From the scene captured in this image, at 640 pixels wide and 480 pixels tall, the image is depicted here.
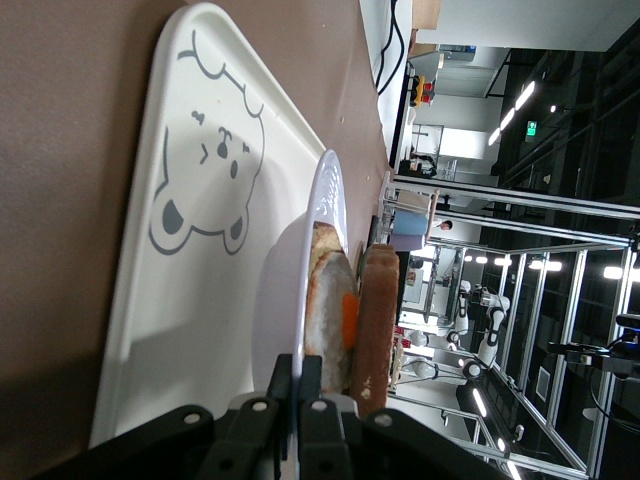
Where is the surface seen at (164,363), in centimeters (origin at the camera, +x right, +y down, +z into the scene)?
(-7.9, 5.9, 19.2)

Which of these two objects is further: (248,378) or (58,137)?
(248,378)

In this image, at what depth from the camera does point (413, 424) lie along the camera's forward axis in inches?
4.30

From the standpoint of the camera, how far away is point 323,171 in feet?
0.70

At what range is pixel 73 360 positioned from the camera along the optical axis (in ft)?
0.45

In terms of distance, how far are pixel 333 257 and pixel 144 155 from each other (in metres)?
0.12

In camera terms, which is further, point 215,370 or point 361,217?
point 361,217

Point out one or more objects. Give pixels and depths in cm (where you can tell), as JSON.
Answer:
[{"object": "plate", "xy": [325, 200]}, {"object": "tray", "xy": [200, 120], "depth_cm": 18.8}]

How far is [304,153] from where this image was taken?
35.7cm

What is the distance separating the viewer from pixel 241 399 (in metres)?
0.13

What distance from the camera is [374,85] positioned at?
2.407ft

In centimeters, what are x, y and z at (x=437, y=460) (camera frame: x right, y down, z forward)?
(2.8, 5.3, 9.4)

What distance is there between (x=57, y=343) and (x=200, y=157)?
4.08 inches

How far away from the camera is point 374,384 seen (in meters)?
0.20

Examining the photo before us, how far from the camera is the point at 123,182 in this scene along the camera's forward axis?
148mm

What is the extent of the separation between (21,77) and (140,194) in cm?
5.5

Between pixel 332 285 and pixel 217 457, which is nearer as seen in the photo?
pixel 217 457

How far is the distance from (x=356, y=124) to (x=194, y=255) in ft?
1.54
